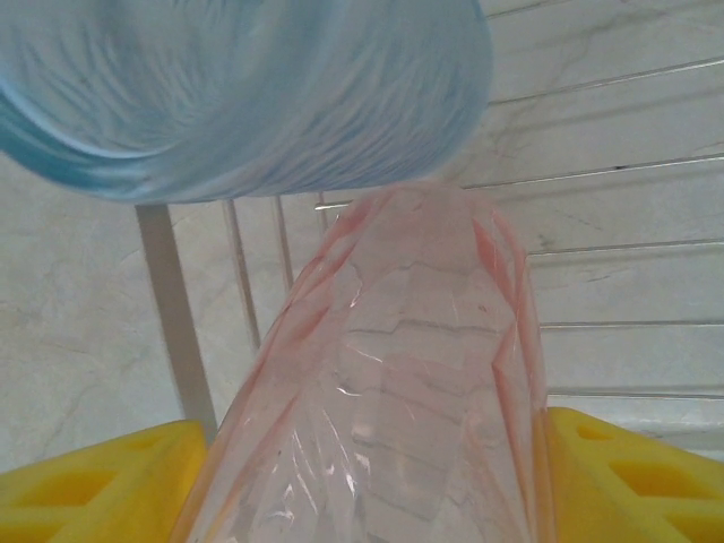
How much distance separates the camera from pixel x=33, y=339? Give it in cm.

Looks like 31 centimetres.

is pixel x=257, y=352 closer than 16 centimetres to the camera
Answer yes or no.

No

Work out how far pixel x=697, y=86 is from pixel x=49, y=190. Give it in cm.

About 34 centimetres.

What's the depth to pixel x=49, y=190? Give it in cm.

Around 28 centimetres.

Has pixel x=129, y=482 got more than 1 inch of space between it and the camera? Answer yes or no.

Yes

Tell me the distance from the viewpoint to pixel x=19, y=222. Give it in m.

Maybe 0.29 metres.

